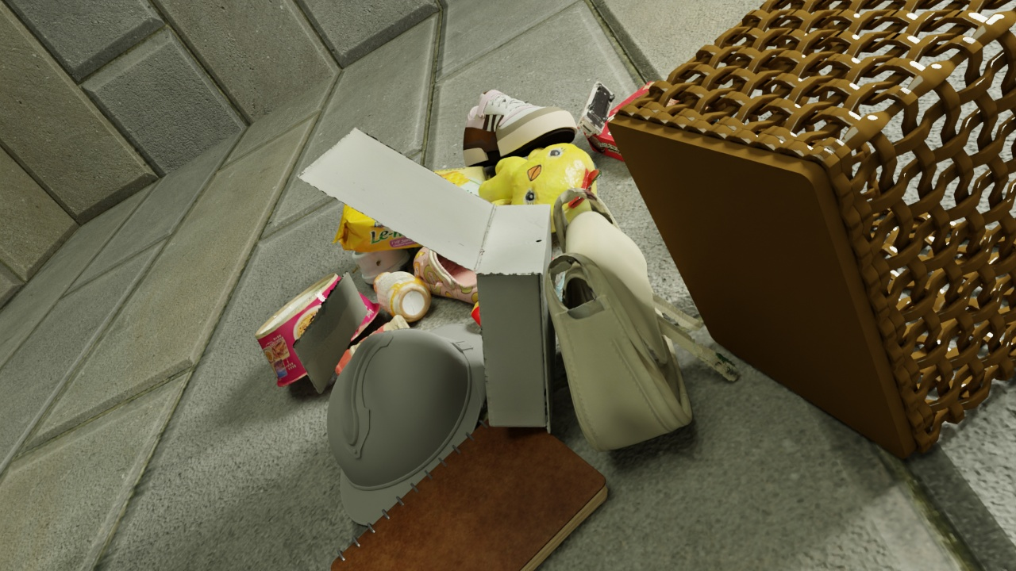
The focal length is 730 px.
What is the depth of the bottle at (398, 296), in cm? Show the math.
Endpoints: (376, 297), (431, 297)
Actual size ≈ 7.7 cm
Size in pixels = 431 - 376 = 55 px
Distance from the camera = focal length × actual size / size in pixels = 730 × 7.7 / 55 = 102.2 cm
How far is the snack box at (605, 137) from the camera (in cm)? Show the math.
Endpoints: (648, 82), (617, 159)
Actual size ≈ 12.0 cm
Size in pixels = √((648 - 617)² + (159 - 82)²) = 83 px
Distance from the camera = focal length × actual size / size in pixels = 730 × 12.0 / 83 = 105.5 cm
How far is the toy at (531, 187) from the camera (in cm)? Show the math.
Endpoints: (479, 187), (595, 187)
Actual size ≈ 15.6 cm
Size in pixels = 595 - 479 = 116 px
Distance from the camera = focal length × actual size / size in pixels = 730 × 15.6 / 116 = 98.2 cm
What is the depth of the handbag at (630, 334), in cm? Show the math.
Endpoints: (573, 188), (731, 382)
Actual size ≈ 22.3 cm
Size in pixels = √((731 - 573)² + (382 - 188)²) = 250 px
Distance from the camera = focal length × actual size / size in pixels = 730 × 22.3 / 250 = 65.1 cm
